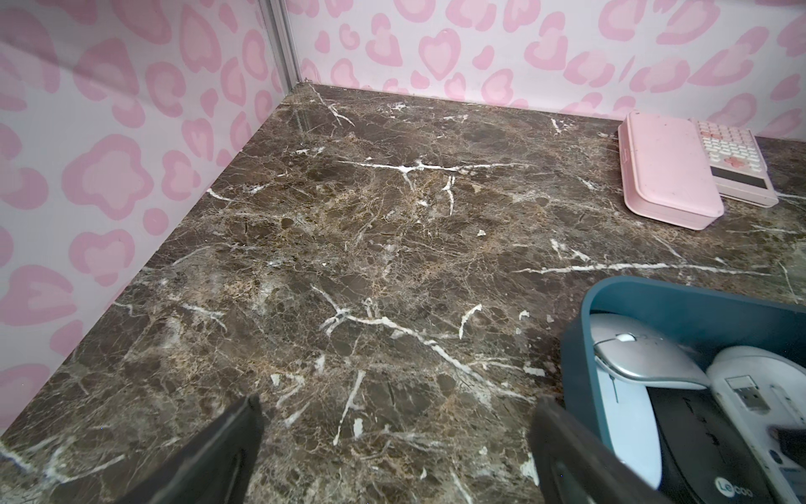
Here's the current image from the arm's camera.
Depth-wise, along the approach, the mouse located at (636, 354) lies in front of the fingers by 9.4 cm.
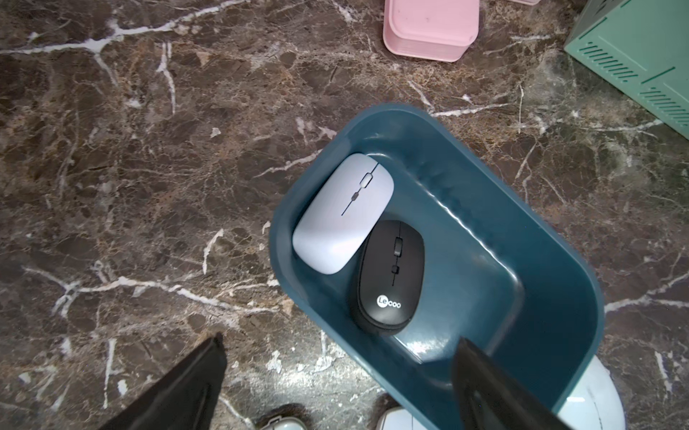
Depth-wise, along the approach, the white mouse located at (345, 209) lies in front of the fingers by 12.9 cm.
